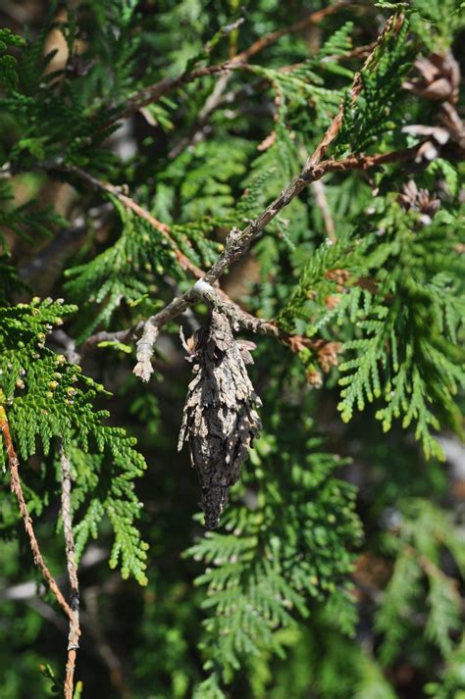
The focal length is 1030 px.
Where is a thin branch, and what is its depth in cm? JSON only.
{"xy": [233, 255], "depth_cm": 20.6}
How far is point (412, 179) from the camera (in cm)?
24.4
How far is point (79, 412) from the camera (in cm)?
20.9
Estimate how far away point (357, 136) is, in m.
0.224
